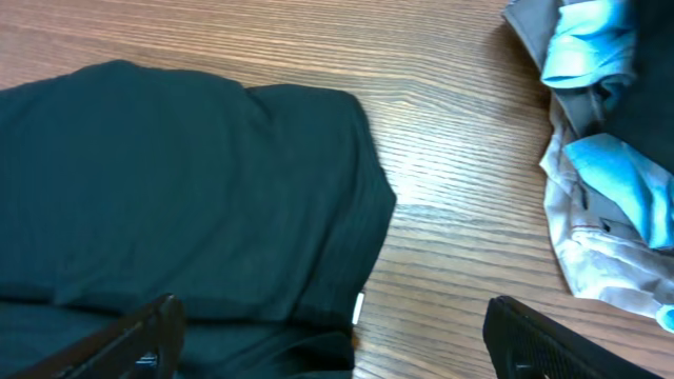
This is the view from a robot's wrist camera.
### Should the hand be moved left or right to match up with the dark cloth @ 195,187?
left

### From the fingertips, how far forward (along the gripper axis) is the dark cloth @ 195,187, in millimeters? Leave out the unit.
213

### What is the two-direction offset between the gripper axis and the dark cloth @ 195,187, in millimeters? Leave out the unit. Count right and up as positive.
[-129, -59]

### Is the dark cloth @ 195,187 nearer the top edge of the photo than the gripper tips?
yes

